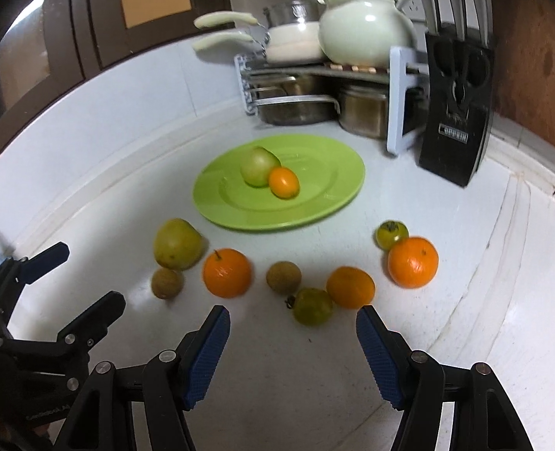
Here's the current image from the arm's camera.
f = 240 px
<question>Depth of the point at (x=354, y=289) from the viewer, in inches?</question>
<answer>6 in.</answer>
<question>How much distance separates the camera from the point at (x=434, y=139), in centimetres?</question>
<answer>26 cm.</answer>
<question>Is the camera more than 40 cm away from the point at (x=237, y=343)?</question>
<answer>Nope.</answer>
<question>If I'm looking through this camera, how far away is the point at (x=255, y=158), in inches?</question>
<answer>11 in.</answer>
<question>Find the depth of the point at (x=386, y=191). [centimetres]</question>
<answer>27 cm.</answer>
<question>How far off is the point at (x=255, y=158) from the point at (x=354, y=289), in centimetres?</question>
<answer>19 cm.</answer>
